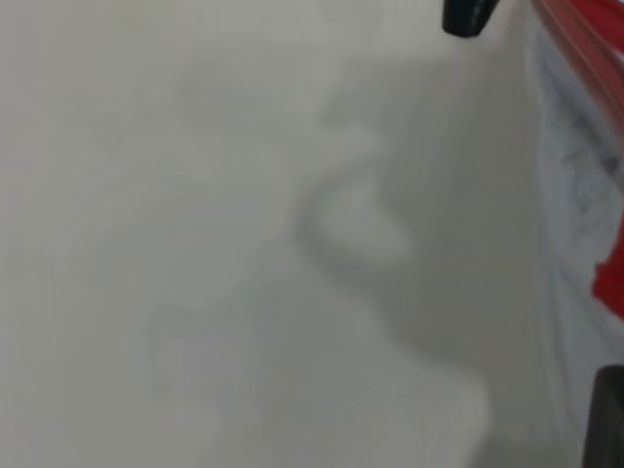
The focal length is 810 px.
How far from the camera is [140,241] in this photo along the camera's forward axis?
0.263m

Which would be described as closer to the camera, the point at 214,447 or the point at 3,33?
the point at 214,447

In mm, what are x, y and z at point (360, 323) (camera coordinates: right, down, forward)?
(14, 27, 237)

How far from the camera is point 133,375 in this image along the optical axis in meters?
0.247

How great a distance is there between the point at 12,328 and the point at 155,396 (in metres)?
0.053

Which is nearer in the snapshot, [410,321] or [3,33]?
[410,321]

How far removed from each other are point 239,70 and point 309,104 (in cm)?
2.9

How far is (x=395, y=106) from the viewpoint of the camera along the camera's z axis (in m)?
0.264

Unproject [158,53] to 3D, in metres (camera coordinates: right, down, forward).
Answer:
(-0.053, -0.063, 0.287)

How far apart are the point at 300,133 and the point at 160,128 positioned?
1.91 inches

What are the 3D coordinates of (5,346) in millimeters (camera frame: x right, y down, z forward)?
(-95, 35, 258)

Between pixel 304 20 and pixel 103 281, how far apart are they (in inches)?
4.38

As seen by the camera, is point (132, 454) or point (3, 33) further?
point (3, 33)

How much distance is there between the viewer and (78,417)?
0.245 metres

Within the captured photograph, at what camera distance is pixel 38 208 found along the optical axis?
0.900ft

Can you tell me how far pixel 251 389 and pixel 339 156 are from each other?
0.261 feet

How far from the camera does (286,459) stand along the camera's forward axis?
0.226 meters

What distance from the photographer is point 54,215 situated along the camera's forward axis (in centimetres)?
27.2

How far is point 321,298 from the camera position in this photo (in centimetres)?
24.4

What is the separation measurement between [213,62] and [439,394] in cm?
13.8

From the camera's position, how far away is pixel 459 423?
8.65 inches
